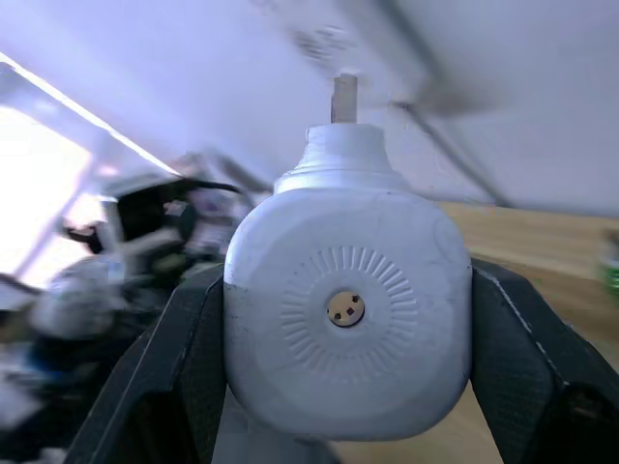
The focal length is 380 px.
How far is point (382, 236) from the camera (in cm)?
8.2
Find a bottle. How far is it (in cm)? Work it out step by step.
Pixel: (346, 275)
Edge pixels: (348, 123), (348, 440)
Size in pixels = 440 - 123 = 317 px
Actual size ≈ 7.3 cm
Depth = focal length × actual size / size in pixels = 380 × 7.3 / 317 = 8.8 cm
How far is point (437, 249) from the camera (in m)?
0.082
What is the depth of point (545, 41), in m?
0.206
